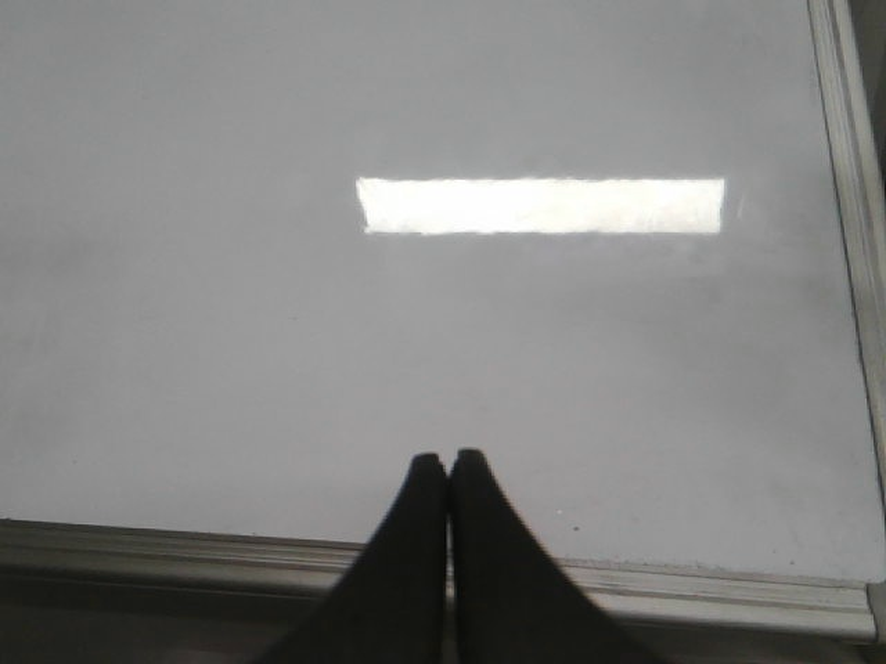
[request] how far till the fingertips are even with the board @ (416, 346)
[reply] Close to 17.2cm.
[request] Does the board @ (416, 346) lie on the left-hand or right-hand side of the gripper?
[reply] Left, I think.
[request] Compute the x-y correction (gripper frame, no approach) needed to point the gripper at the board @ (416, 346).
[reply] It's 1.2cm left and 4.4cm down in the gripper's frame.
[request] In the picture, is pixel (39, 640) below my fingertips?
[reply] Yes.
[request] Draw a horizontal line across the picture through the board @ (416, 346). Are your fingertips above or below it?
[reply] In the picture, the fingertips are below the board @ (416, 346).
